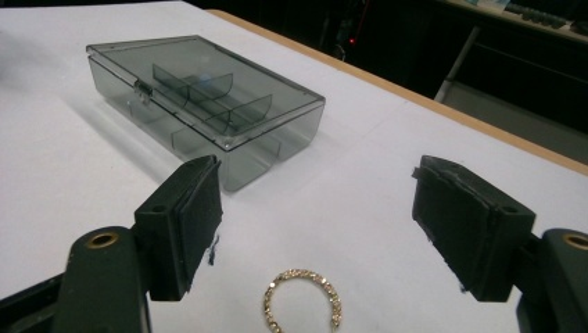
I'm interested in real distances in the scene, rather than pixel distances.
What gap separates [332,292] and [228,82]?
24.6 cm

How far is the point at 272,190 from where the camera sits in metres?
0.240

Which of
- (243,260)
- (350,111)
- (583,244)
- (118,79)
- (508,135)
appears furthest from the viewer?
(508,135)

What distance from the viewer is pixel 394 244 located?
0.724 ft

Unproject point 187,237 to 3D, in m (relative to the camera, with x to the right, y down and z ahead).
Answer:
(-0.026, 0.017, 0.073)

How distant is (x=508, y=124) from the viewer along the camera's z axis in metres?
1.447

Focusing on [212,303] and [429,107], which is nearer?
[212,303]

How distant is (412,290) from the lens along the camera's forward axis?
19.4 cm

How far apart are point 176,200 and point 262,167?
0.574 feet

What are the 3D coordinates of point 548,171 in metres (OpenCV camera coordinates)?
(0.299, 0.005, 0.349)

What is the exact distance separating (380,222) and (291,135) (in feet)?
0.332

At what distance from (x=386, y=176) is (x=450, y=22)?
148.8 cm

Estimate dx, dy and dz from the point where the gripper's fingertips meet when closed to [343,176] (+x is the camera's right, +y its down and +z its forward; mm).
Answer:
(36, 1, 158)

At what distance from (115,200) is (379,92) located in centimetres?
36.5

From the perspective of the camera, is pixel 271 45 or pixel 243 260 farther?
pixel 271 45

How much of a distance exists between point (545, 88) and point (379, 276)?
62.03 inches

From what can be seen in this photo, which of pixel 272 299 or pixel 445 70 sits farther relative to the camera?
pixel 445 70

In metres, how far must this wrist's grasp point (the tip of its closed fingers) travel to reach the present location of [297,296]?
0.093

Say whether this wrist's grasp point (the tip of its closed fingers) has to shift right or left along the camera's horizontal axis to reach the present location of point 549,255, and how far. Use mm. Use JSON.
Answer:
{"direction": "right", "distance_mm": 42}

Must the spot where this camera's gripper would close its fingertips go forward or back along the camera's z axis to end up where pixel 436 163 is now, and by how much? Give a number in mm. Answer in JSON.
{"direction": "back", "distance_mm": 18}

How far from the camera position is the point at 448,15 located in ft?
3.232

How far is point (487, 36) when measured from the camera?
1352 mm

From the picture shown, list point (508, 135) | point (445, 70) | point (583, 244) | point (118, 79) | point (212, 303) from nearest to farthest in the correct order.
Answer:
point (583, 244)
point (212, 303)
point (118, 79)
point (508, 135)
point (445, 70)

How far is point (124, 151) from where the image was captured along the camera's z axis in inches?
9.59

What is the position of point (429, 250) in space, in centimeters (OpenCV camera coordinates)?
(10.1, 6.2, 22.2)

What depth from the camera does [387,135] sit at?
34.5 cm

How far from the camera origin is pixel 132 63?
298mm
